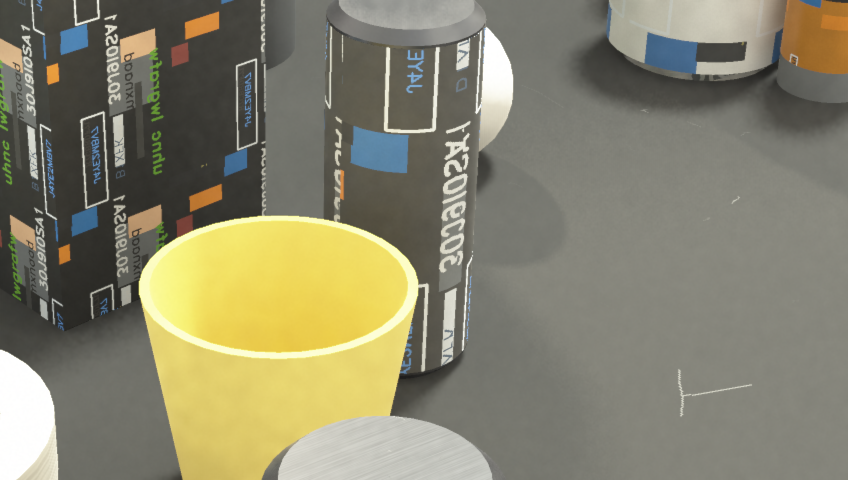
How far into the scene is the cup at (273, 311), counting from the camera? Write numbers in words.
sixty-one centimetres
whether the surface at (347, 144) is farther from the viewer than the surface at (517, 128)
(yes/no)
no
the depth at the surface at (149, 127)? Write numbers in words.
sixty-eight centimetres
How far into the scene is the can at (409, 149), counting from the camera? Write numbers in words.
sixty-two centimetres
